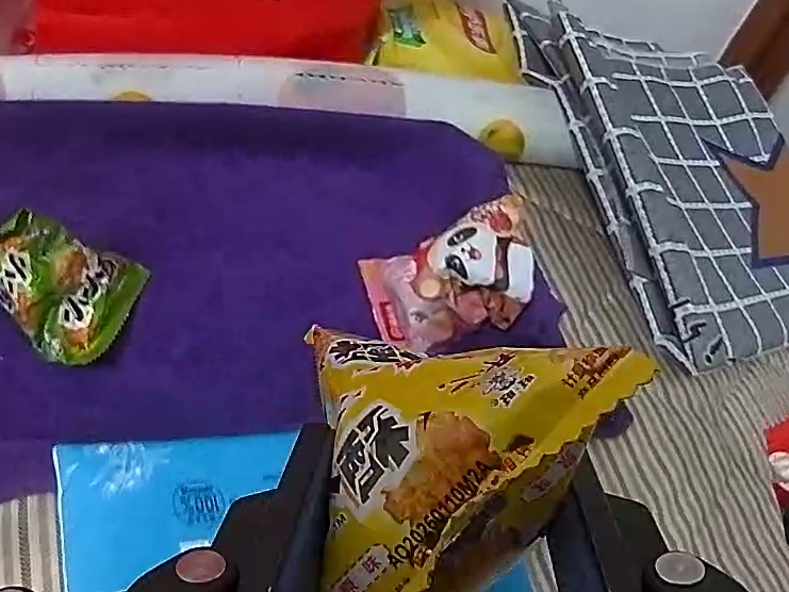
- Nudging the purple towel at 252,212 so it sits nearer the image's vertical centre line means moving it which way, left or right?
A. right
B. left
- A. right
- Approaching the green packet at 68,294 to sweep it apart from the yellow snack packet at 454,453: come at it from the left or right, in camera terms?
A. left
B. right
- B. right
- With view-space z negative in front of the camera, would the yellow snack packet at 454,453 or the panda packet at 471,275 have a z of smaller magnitude? Pick the panda packet at 471,275 or the yellow snack packet at 454,453.
A. the panda packet
B. the yellow snack packet
- B. the yellow snack packet
- If you swept your eyes up from the bottom edge of the picture, which of the panda packet at 471,275 or the yellow snack packet at 454,453 would you come to first?
A. the yellow snack packet
B. the panda packet
- A. the yellow snack packet
- Should I tell a person facing the camera to turn to their left from the green packet at 68,294 to find the panda packet at 471,275?
A. yes
B. no
- A. yes
- Would `dist(the yellow snack packet at 454,453) > dist(the panda packet at 471,275)` evaluate to true, with dist measured from the camera?
A. yes
B. no
- B. no
